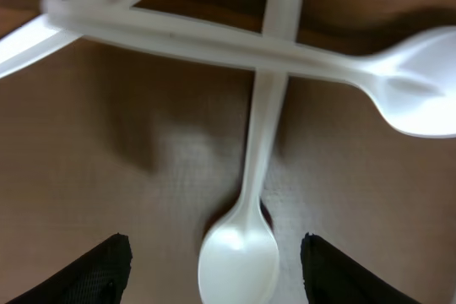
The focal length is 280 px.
Is the handle located at (38, 39) right of the gripper or left of it?
1: right
2: left
2
How far does the arm still need to advance before the fingertips are even with the handle located at (38, 39)?
1: 3.4cm
2: 5.8cm
1
tell me up or down in the wrist image to point at the handle located at (38, 39)
1: up
2: down
1
